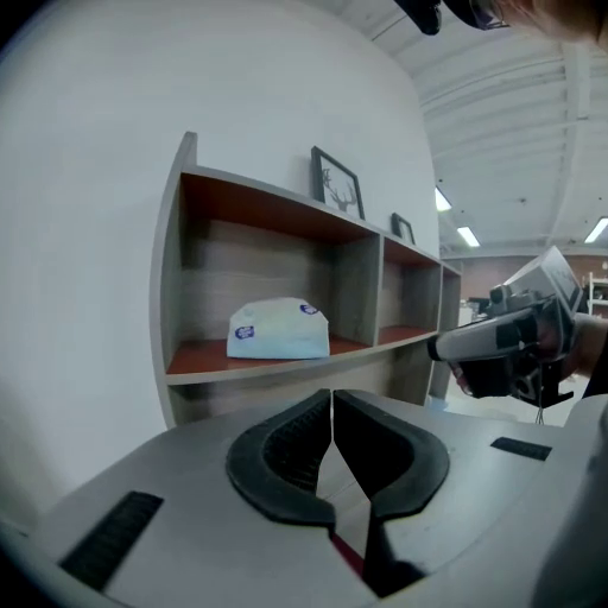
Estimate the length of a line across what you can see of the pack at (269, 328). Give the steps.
Physical size ≈ 12.9 cm
Edges: (228, 328), (328, 328)
Size in pixels = 328 - 228 = 100 px
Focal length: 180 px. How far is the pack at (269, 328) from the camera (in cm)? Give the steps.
Depth = focal length × physical size / size in pixels = 180 × 12.9 / 100 = 23.2 cm
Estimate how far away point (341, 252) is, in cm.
38.8
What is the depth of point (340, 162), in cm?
39.5
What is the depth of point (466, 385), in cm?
15.7
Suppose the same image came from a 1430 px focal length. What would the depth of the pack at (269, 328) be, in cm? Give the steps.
Depth = focal length × physical size / size in pixels = 1430 × 12.9 / 100 = 184.5 cm
